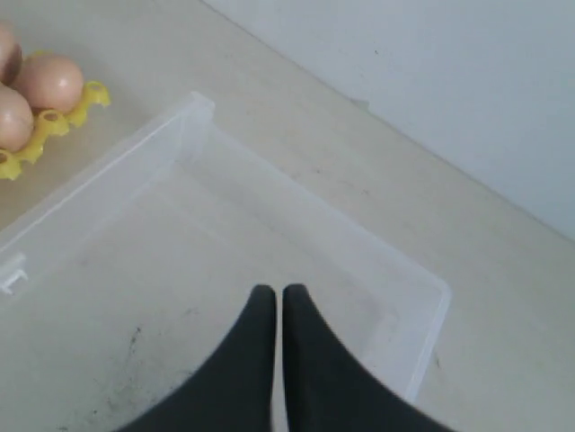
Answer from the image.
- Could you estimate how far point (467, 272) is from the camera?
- 0.41 m
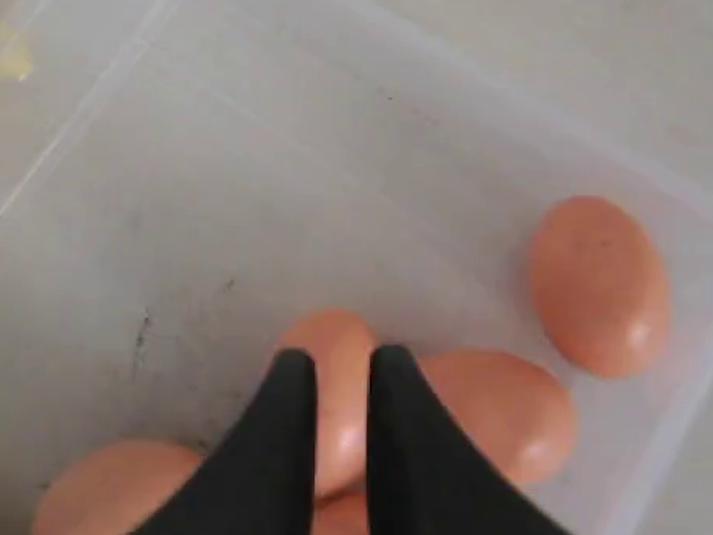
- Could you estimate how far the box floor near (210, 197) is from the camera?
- 0.31 m
